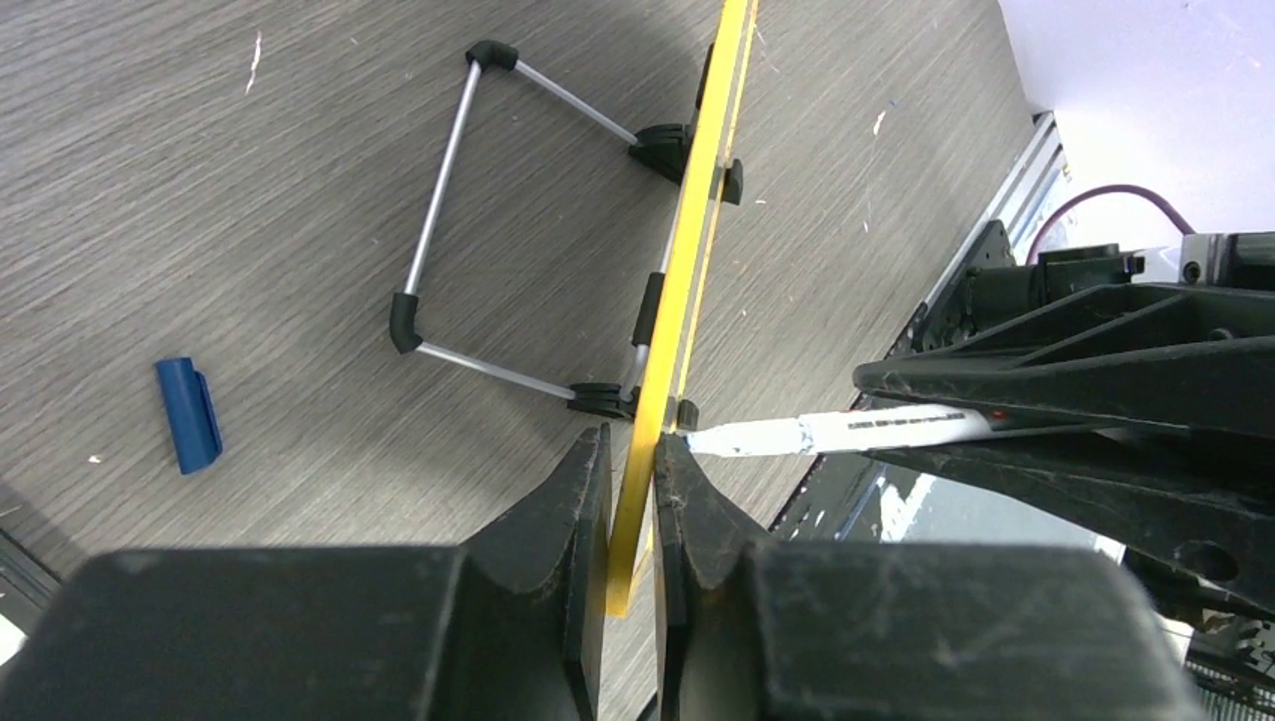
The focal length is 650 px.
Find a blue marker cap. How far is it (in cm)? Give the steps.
Pixel: (187, 413)
Edges: (176, 357), (204, 469)
Span in pixels = sqrt((204 - 176)**2 + (469 - 357)**2) = 115 px
Real span ~ 4.2 cm
Distance = focal length * real span / span in pixels = 650 * 4.2 / 115 = 23.7 cm
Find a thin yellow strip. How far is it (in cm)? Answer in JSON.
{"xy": [695, 226], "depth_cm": 14.5}
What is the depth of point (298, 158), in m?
0.26
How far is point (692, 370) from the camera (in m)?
0.40
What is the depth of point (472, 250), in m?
0.31
